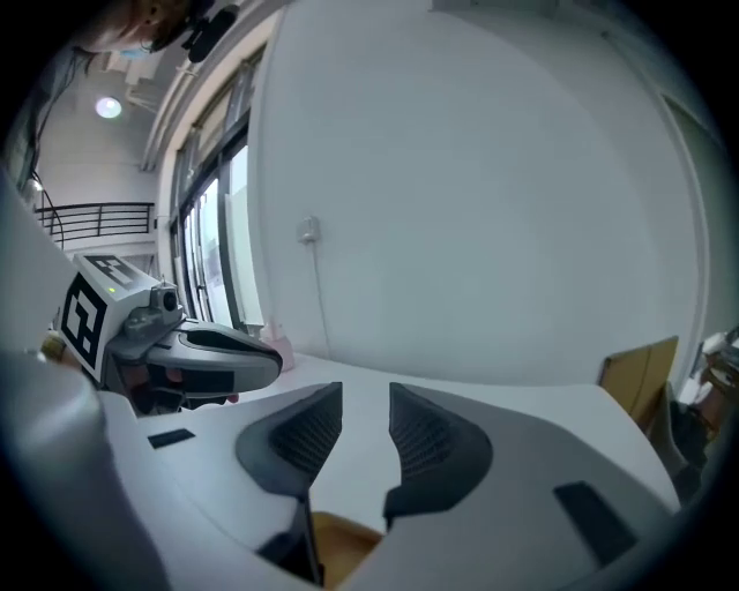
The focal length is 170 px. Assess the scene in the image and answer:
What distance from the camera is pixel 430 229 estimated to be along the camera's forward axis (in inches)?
18.67

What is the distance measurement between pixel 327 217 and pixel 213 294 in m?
2.01

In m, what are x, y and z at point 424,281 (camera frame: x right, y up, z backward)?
(0.174, 0.049, -0.507)

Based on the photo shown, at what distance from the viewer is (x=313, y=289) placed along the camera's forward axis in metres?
0.68

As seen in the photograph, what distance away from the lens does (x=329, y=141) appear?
53.2cm

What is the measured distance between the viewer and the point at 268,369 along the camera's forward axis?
0.441 ft

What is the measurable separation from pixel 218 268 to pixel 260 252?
4.344 ft

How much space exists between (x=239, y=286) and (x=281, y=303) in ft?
3.54

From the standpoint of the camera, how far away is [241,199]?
1.26 metres

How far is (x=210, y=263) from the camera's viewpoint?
1.61 m

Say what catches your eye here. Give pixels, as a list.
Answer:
- brown container [346,540]

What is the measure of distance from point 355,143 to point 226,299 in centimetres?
170.7

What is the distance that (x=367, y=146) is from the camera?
0.49 m

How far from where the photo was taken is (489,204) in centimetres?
39.7

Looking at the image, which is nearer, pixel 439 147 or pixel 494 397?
pixel 494 397

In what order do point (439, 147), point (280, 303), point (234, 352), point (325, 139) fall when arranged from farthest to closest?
point (280, 303) → point (325, 139) → point (439, 147) → point (234, 352)

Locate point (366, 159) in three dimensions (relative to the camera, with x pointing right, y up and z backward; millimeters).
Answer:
(2, 464, -500)

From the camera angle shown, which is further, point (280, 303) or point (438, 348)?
point (280, 303)
